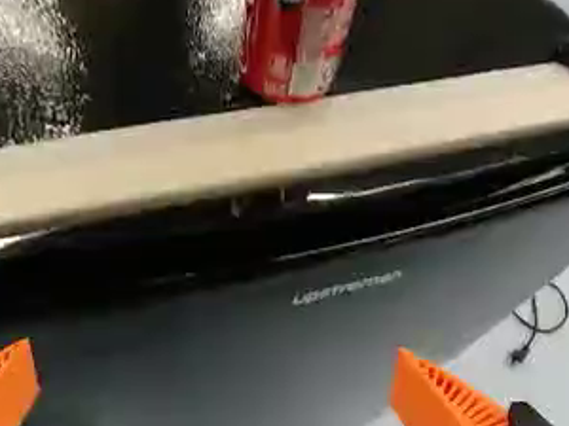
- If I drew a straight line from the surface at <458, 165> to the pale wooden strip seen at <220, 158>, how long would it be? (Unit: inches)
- 5.1 in.
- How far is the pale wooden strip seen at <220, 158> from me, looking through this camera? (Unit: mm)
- 242 mm.
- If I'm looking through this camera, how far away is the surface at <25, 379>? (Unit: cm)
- 15.3 cm.
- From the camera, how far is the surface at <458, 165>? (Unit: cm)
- 27.0 cm.
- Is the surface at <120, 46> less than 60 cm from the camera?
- Yes.
